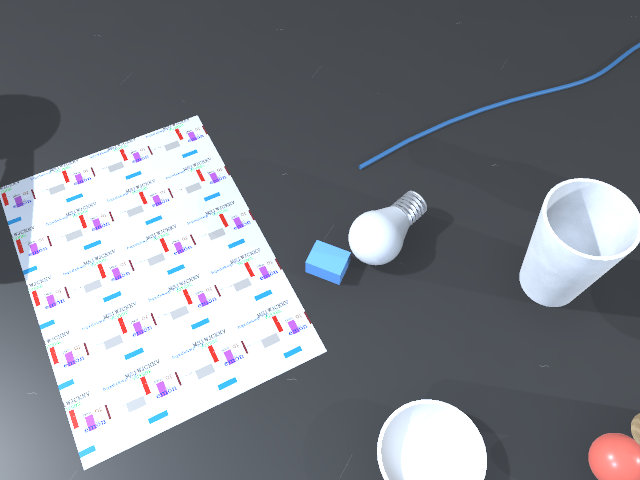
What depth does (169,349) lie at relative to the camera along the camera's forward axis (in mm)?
529

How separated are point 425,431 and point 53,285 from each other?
1.137ft

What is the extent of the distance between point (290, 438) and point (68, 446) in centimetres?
17.3

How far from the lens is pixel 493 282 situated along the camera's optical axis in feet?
1.85

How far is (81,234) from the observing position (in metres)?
0.59

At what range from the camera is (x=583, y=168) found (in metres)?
0.63

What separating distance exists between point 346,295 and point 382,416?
0.11m

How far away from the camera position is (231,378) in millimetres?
516

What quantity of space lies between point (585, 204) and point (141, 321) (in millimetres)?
386

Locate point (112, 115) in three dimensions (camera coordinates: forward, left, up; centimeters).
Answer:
(66.4, 22.0, 13.2)

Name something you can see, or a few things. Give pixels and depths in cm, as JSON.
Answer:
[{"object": "bulb", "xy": [385, 229], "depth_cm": 53.6}]

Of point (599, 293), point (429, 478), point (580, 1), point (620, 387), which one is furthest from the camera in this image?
point (580, 1)

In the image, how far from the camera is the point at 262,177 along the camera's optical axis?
623 mm

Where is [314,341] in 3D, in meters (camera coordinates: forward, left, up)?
(0.533, 0.005, -0.087)

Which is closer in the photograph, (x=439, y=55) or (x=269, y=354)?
(x=269, y=354)

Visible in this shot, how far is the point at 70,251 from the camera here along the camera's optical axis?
1.896 feet

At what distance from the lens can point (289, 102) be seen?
2.212ft

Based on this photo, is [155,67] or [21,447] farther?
[155,67]
